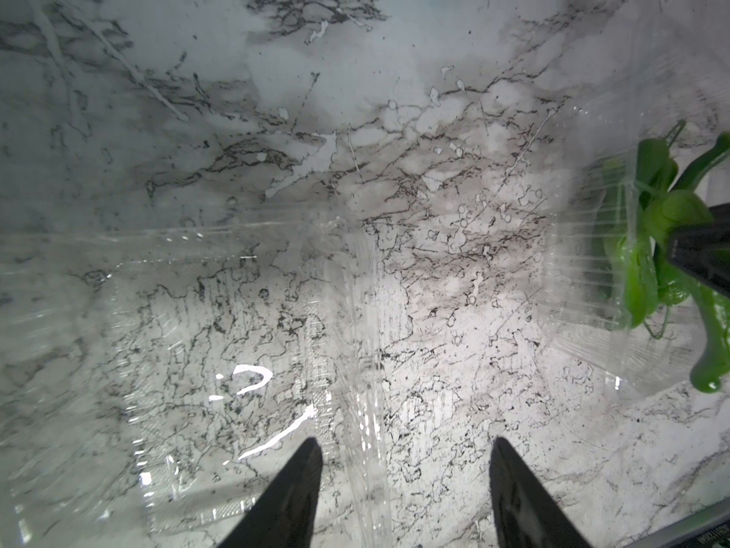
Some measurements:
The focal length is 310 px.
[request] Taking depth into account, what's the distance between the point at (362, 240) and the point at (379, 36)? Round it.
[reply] About 10 cm.
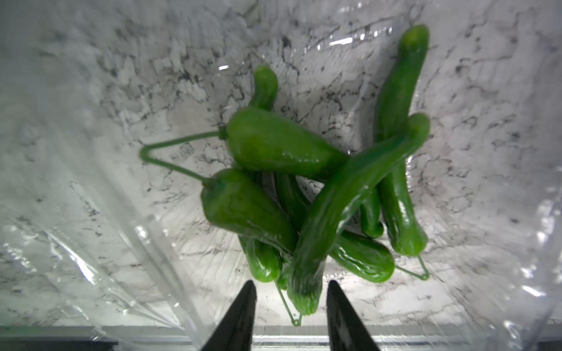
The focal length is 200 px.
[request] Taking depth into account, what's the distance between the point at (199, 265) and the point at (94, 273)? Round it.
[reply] About 8 cm.
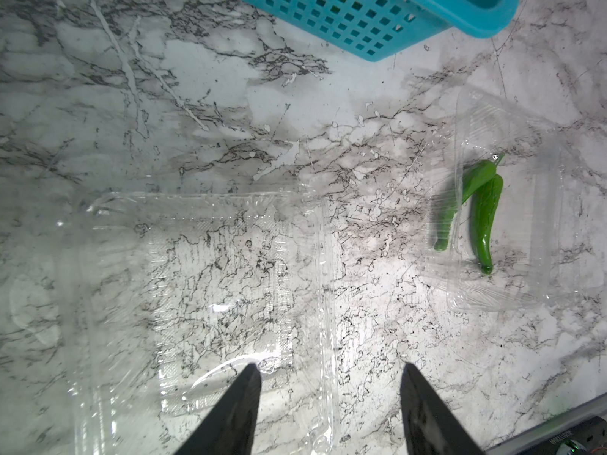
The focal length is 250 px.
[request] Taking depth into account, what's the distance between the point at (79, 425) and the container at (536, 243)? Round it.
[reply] About 46 cm.
